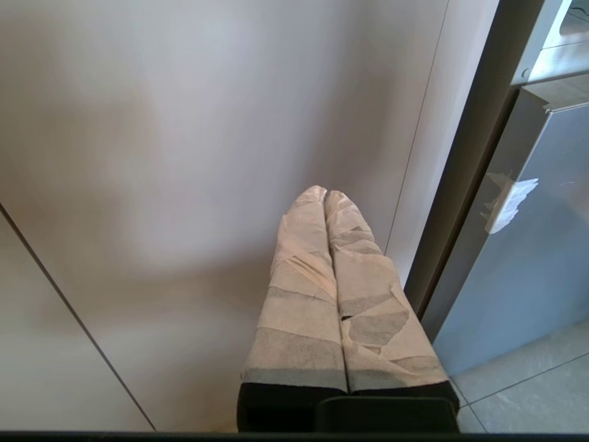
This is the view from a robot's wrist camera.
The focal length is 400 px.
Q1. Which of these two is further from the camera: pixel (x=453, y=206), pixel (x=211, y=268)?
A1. Pixel (x=453, y=206)

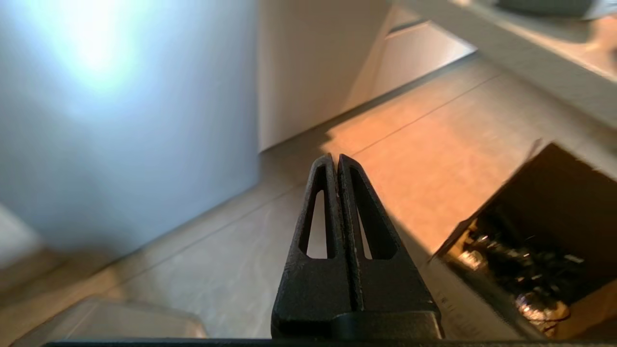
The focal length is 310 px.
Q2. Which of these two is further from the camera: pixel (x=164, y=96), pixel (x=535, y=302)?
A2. Pixel (x=535, y=302)

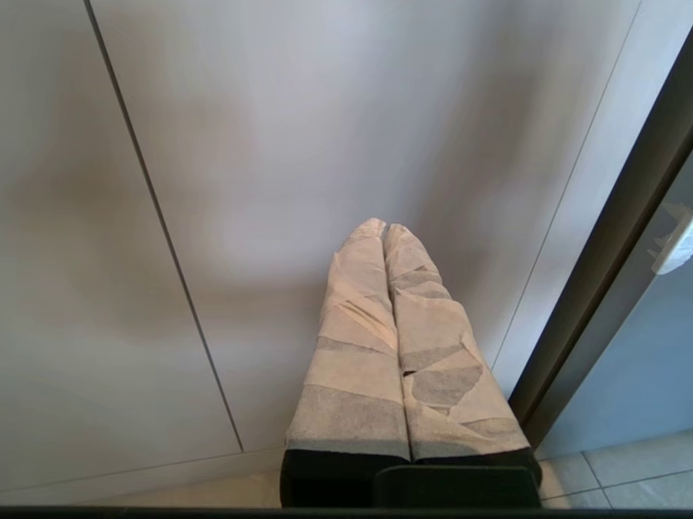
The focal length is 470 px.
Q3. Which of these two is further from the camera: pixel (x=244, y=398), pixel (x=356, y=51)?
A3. Pixel (x=244, y=398)

